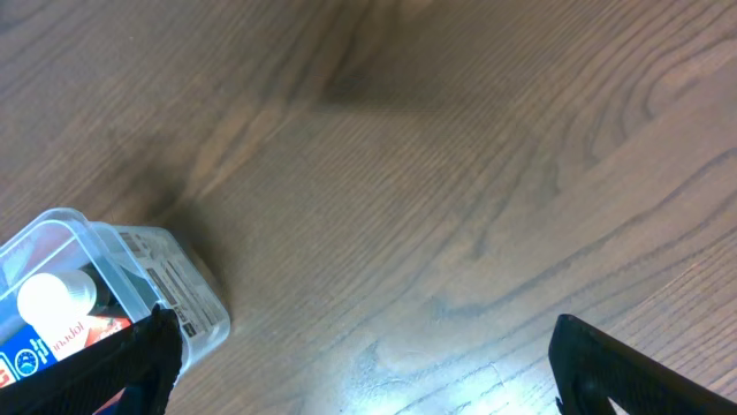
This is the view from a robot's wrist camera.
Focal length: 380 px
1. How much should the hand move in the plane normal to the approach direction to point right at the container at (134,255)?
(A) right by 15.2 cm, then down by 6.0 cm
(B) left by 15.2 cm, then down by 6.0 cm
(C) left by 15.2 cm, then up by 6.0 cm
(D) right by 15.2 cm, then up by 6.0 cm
B
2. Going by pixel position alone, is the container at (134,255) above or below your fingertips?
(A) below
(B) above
B
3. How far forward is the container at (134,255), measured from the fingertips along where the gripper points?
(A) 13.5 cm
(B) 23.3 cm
A
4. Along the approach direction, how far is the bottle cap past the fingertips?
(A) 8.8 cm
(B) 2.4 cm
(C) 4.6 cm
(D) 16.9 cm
A
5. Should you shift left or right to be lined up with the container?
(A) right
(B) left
B
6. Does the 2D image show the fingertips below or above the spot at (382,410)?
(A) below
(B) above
B
